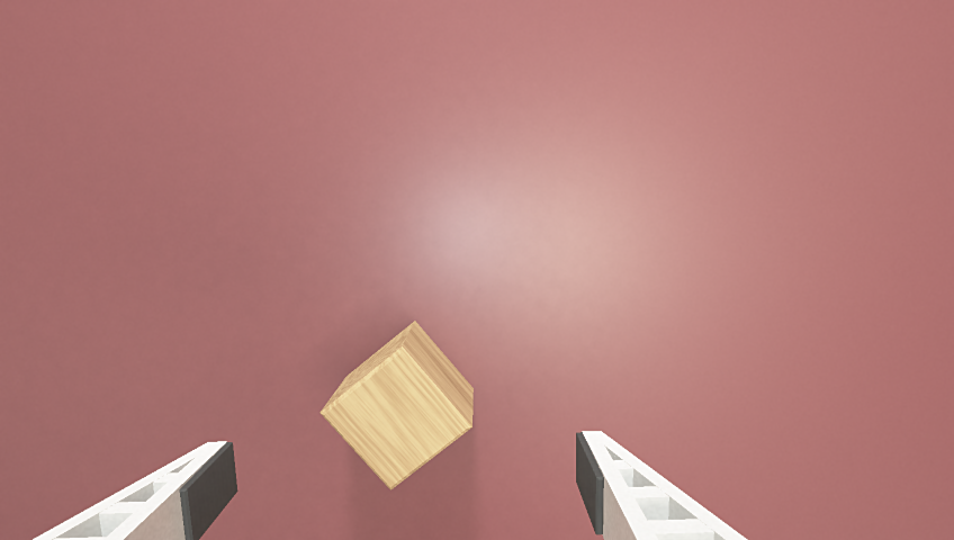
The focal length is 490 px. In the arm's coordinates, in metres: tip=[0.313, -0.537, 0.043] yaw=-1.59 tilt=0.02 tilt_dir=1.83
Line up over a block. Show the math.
Block: at (402, 406)
Going straight down, the gripper lands at: (438, 343)
Offset right in the image ~ -0.010 m
Offset up in the image ~ -0.010 m
Image right, in the arm's axes = (cos(yaw), sin(yaw)) = (cos(-1.59), sin(-1.59)) = (-0.019, -1.000)
Image up, in the arm's axes = (-sin(yaw), cos(yaw)) = (1.000, -0.019)
Move = offset right * image right + offset up * image up = -0.010 * (-0.019, -1.000) + (-0.010) * (1.000, -0.019) = (-0.010, 0.010) m
Goal = tip + move = (0.313, -0.537) + (-0.010, 0.010) = (0.303, -0.527) m
Length of the move = sqrt((-0.010)**2 + 0.010**2) = 0.014 m
Lined up already (within 0.02 m)? 0.014 < 0.02, so yes
